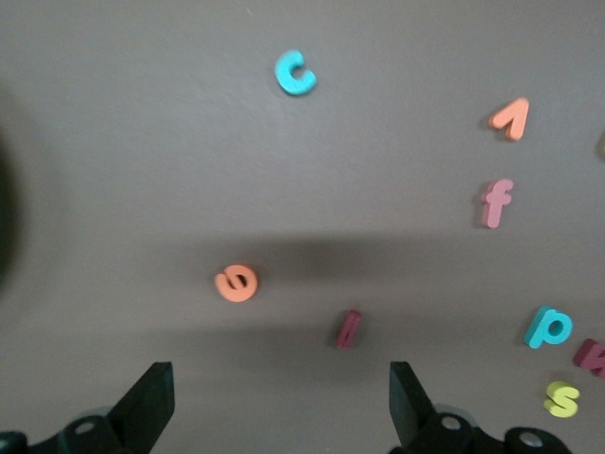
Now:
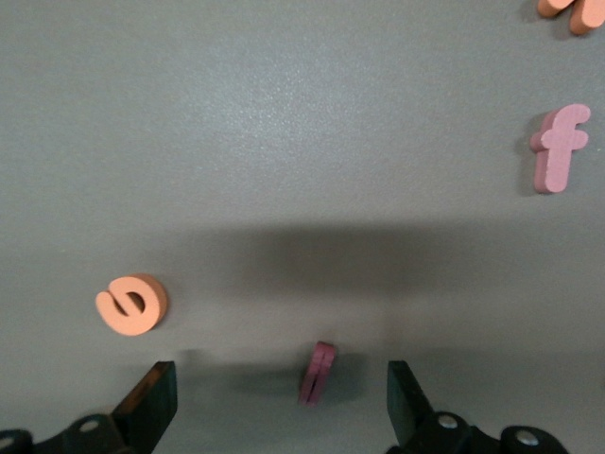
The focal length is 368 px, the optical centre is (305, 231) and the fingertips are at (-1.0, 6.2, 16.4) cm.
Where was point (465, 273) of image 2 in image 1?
[439, 271]
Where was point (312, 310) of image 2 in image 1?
[348, 290]
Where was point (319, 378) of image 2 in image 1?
[351, 332]
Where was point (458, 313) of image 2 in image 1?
[435, 295]
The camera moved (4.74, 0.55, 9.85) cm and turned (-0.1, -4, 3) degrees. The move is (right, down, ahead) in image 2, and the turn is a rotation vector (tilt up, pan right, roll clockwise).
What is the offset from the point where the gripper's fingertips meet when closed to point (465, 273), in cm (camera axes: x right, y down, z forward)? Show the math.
Match in image 1: (439, 271)
Lens distortion: small
With the camera's turn undone = (439, 271) rotated by (0.1, 4, -3) degrees = (471, 264)
Shift in y = 264 - 273 = -9 px, too small to triangulate
Estimated depth: about 15.3 cm
Right of the camera = (x - centre x) * depth / focal length = (465 - 305) * 15.3 / 368 = 6.7 cm
Down from the camera = (y - centre y) * depth / focal length = (273 - 231) * 15.3 / 368 = 1.7 cm
From the fingertips = (right, down, depth) - fingertips = (6.7, 1.7, 15.3) - (-1.0, 6.2, 16.4) = (7.7, -4.5, -1.1) cm
Is that point where the fingertips would close? no
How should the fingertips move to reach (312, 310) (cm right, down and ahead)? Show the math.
Match in image 1: (348, 290)
Lens distortion: small
With the camera's turn undone = (348, 290) rotated by (0.1, 4, -3) degrees = (377, 287)
Shift in x = 377 - 312 = 65 px
Pixels from centre = 377 - 305 = 72 px
Depth = (focal length * move right - pixels from centre * move ahead) / shift = (368 * 4.74 - 72 * 9.85) / 65 = (1744.32 - 709.2) / 65 = 1035.12 / 65 = 15.9 cm
Right of the camera = (x - centre x) * depth / focal length = (312 - 305) * 15.9 / 368 = 0.3 cm
Down from the camera = (y - centre y) * depth / focal length = (310 - 231) * 15.9 / 368 = 3.4 cm
From the fingertips = (right, down, depth) - fingertips = (0.3, 3.4, 15.9) - (-1.0, 6.2, 16.4) = (1.3, -2.8, -0.5) cm
Is that point where the fingertips would close? no
